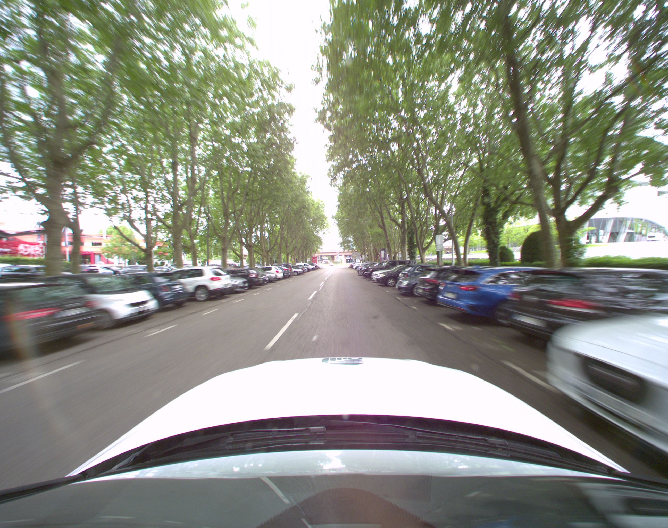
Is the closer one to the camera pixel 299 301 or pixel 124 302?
pixel 124 302

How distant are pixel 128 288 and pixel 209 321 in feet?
9.49

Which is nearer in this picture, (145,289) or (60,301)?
(60,301)

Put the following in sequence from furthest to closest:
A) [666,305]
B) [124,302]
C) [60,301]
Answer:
[124,302] > [60,301] > [666,305]

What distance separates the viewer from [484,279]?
629cm

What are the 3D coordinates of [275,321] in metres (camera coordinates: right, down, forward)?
(-1.70, 1.58, 6.76)

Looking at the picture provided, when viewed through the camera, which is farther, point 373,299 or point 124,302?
point 373,299

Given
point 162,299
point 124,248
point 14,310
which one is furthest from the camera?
point 124,248

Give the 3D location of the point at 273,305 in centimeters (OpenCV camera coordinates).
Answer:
(-252, 163, 968)

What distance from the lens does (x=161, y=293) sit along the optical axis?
918 cm

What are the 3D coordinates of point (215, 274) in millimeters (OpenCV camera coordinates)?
(-5872, 558, 11952)

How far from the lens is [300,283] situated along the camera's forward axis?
19.6 metres

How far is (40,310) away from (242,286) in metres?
9.81

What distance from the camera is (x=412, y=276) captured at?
45.0ft

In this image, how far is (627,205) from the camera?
58.3ft

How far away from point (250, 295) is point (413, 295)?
27.6 feet

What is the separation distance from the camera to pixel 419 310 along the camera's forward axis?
26.3 ft

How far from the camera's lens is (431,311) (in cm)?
800

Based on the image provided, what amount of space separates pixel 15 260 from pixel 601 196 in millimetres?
55276

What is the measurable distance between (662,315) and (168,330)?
8.65 m

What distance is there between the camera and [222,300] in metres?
11.9

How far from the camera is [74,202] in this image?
1992 centimetres

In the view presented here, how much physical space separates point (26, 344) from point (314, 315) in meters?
5.72
